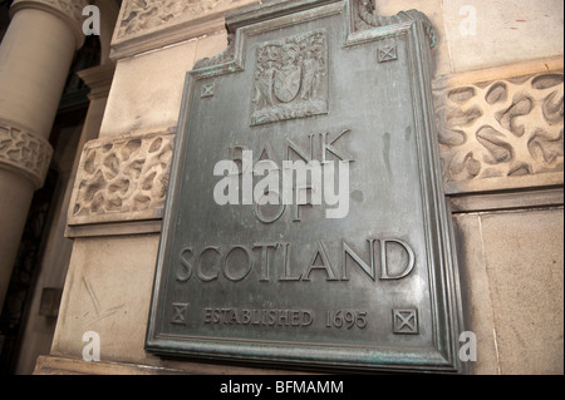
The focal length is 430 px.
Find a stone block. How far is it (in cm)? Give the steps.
Position in the image: (148, 92)
Endpoints: (103, 137), (193, 40)
Span in pixels = sqrt((193 - 103)^2 + (137 - 40)^2) = 132 px
Real span ≈ 45.1 cm
Depth = focal length * real span / span in pixels = 430 * 45.1 / 132 = 146.9 cm
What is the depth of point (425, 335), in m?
0.871
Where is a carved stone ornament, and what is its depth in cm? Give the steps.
Position in the image: (122, 179)
Endpoints: (68, 218), (171, 146)
Span in pixels = sqrt((171 - 68)^2 + (218 - 146)^2) = 126 px
Real span ≈ 39.2 cm
Depth = focal length * real span / span in pixels = 430 * 39.2 / 126 = 133.8 cm
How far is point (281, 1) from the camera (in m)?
1.228
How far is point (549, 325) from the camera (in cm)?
84.9
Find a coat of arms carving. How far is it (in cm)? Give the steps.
Position in the image: (291, 79)
Endpoints: (266, 123), (318, 30)
Span in pixels = sqrt((318 - 266)^2 + (123 - 30)^2) = 107 px
Real span ≈ 28.8 cm
Depth = focal length * real span / span in pixels = 430 * 28.8 / 107 = 115.7 cm
